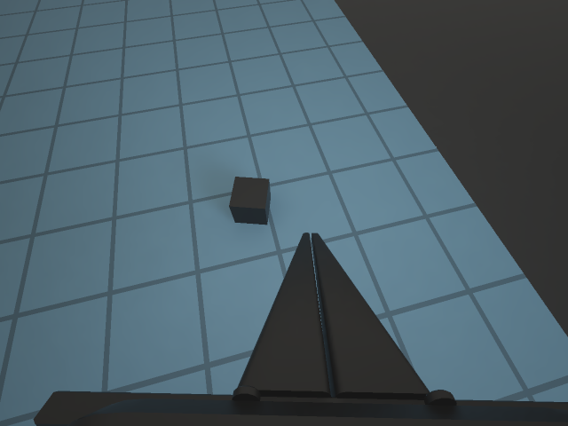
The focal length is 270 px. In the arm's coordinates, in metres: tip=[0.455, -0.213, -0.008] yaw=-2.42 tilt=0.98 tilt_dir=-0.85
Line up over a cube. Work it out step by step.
Cube: at (250, 201)
Going straight down, the gripper lands at: (301, 276)
Gap right in the image ≈ -0.035 m
Gap up in the image ≈ 0.042 m
Image right, in the arm's axes = (cos(yaw), sin(yaw)) = (cos(-2.42), sin(-2.42)) = (-0.751, -0.661)
Image up, in the arm's axes = (-sin(yaw), cos(yaw)) = (0.661, -0.751)
Move = gap right * image right + gap up * image up = -0.035 * (-0.751, -0.661) + 0.042 * (0.661, -0.751) = (0.054, -0.008) m
Target = tip + move = (0.455, -0.213) + (0.054, -0.008) = (0.509, -0.221) m
Length of the move = sqrt(0.054^2 + (-0.008)^2) = 0.055 m
Lined up before the move (within 0.02 m)? 0.055 >= 0.02, so no
